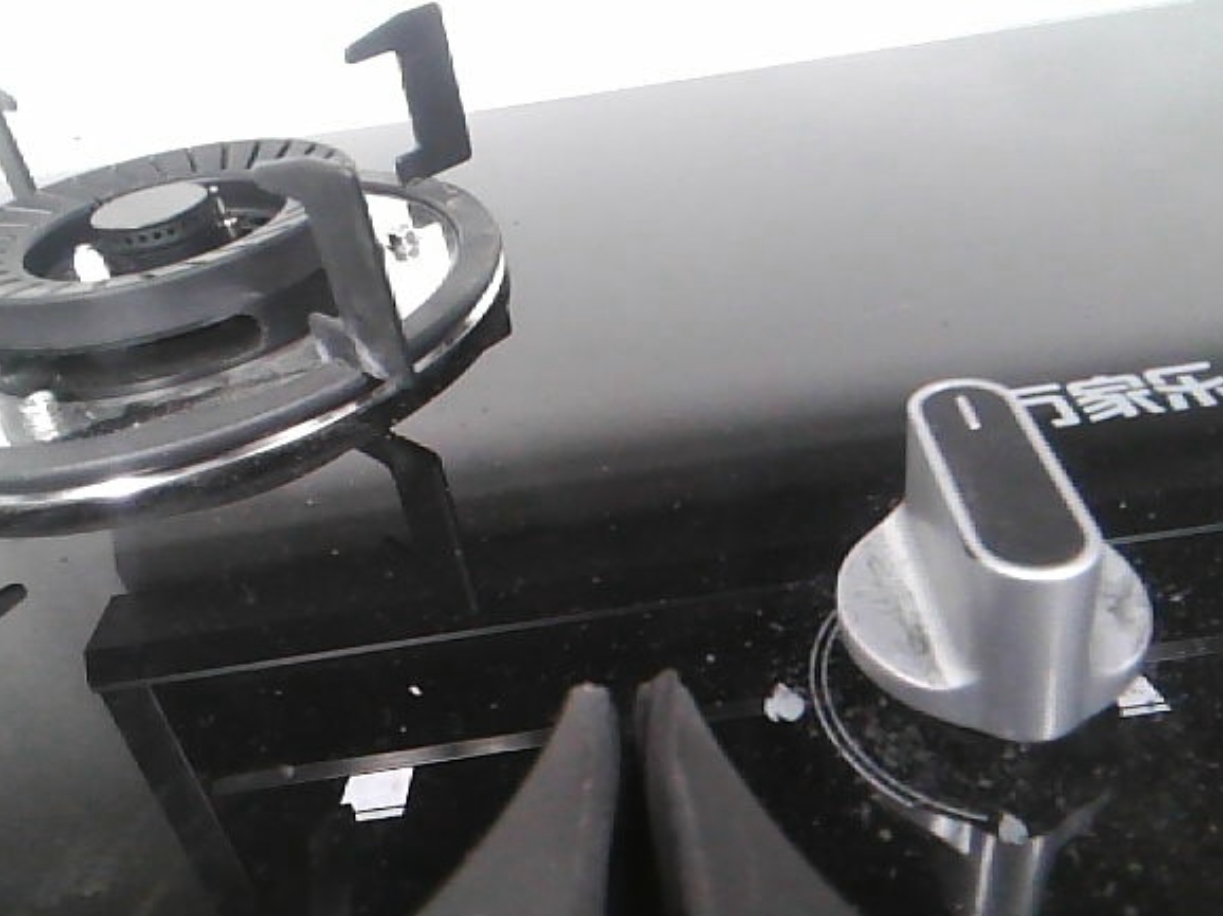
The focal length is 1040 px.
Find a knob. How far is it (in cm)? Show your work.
Position in the image: (997, 559)
Edge pixels: (906, 484), (1073, 731)
Apparent span = √((1073 − 906)² + (731 − 484)²) = 298 px
Real span ≈ 4.0 cm
Depth = focal length × real span ÷ apparent span = 1040 × 4.0 ÷ 298 = 14.0 cm
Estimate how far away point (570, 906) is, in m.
0.072
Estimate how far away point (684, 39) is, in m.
0.557
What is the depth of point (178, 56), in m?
0.513
